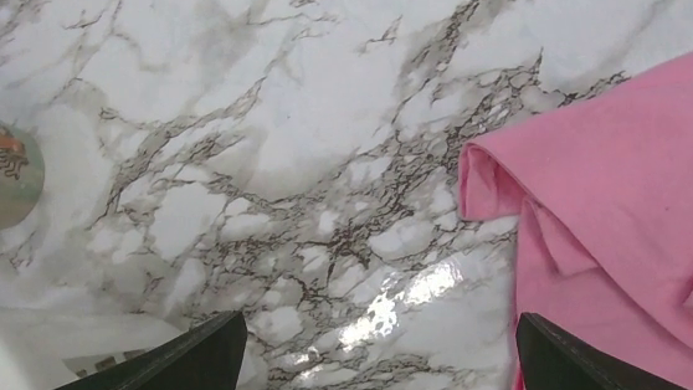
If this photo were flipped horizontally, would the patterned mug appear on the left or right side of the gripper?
right
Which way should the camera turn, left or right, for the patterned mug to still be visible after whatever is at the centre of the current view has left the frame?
left
